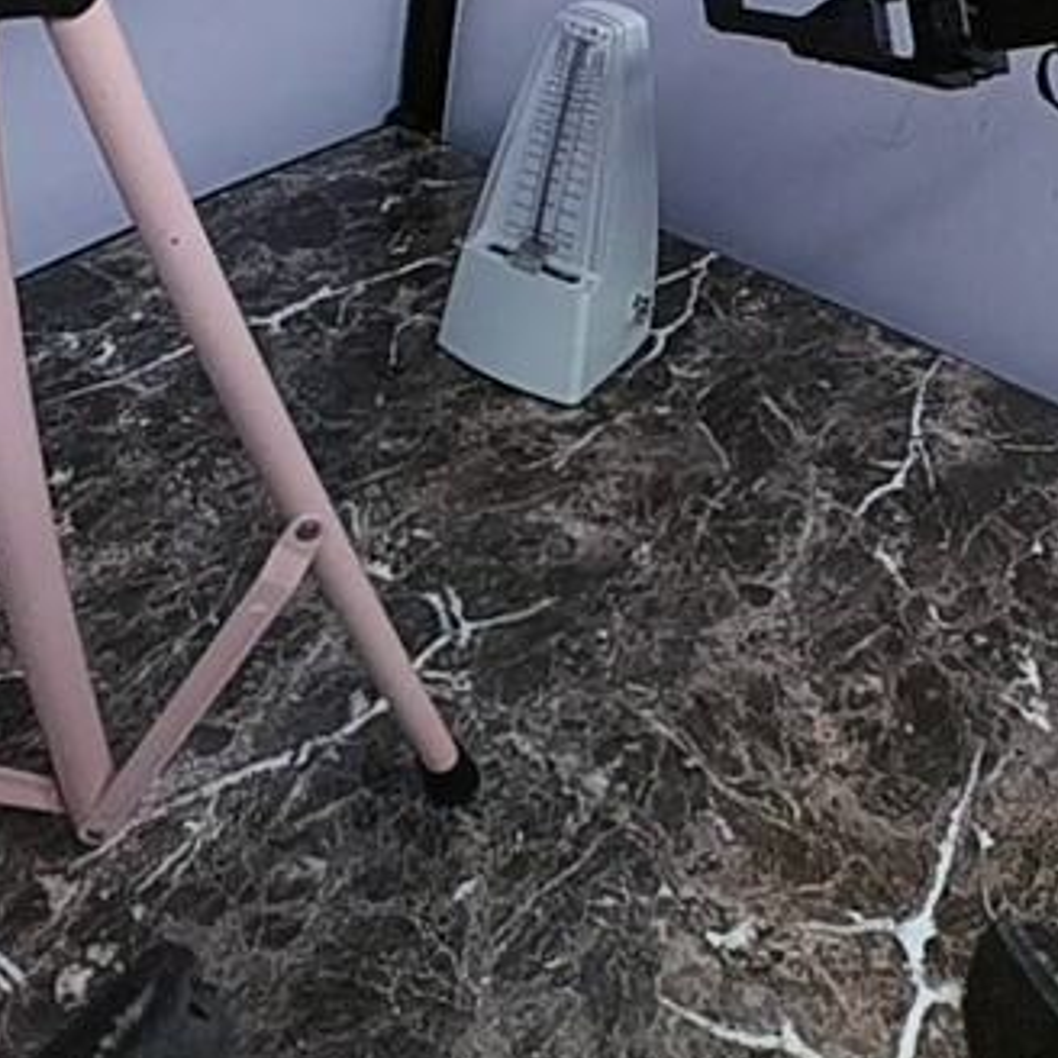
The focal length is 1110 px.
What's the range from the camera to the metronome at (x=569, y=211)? 22.0 inches
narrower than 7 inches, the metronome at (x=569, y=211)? Yes
